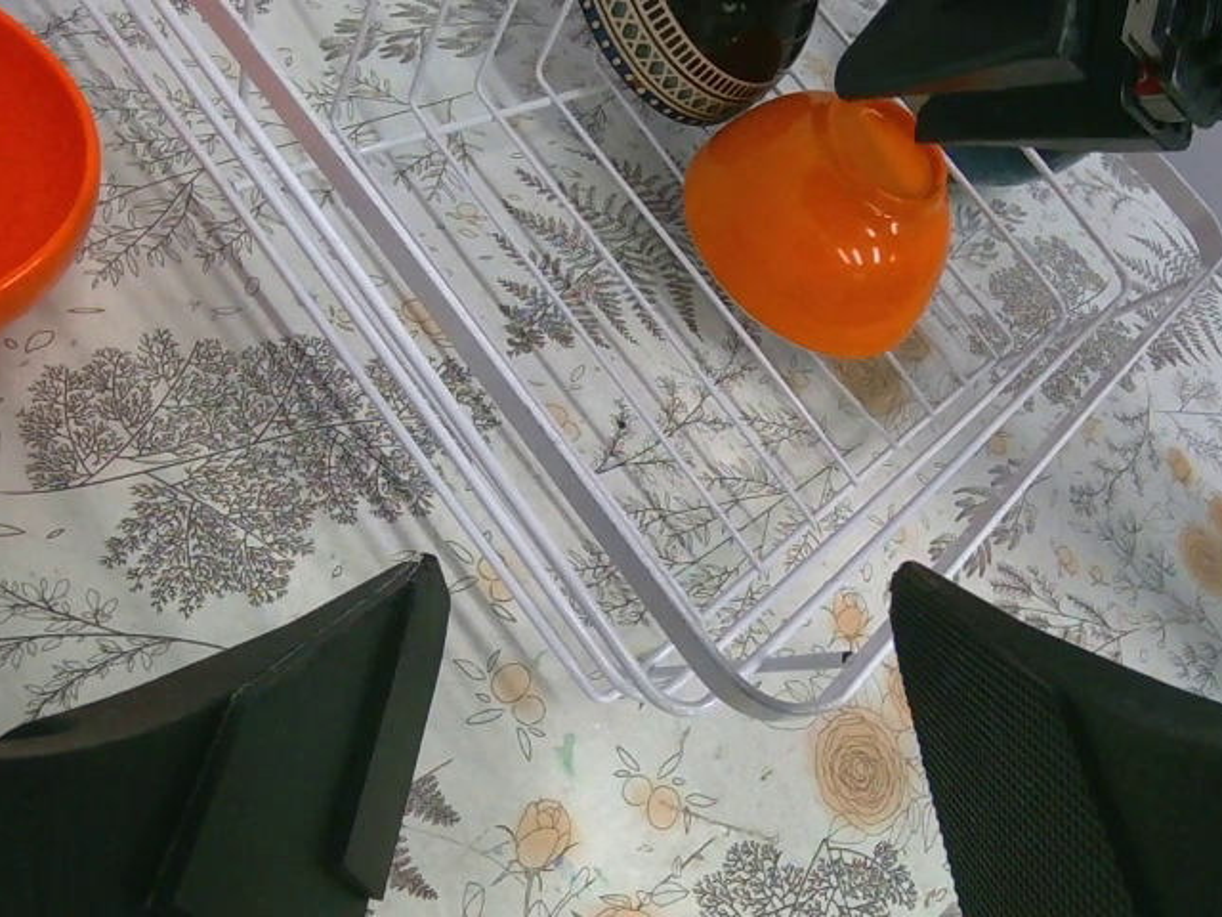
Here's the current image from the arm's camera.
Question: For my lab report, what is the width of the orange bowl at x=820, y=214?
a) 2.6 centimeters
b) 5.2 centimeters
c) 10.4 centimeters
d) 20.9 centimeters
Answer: c)

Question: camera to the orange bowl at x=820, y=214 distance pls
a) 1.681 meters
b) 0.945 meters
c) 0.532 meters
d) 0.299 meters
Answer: d)

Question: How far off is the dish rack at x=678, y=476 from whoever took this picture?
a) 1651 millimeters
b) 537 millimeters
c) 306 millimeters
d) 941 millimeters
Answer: c)

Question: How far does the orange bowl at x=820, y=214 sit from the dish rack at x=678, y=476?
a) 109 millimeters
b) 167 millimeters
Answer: a)

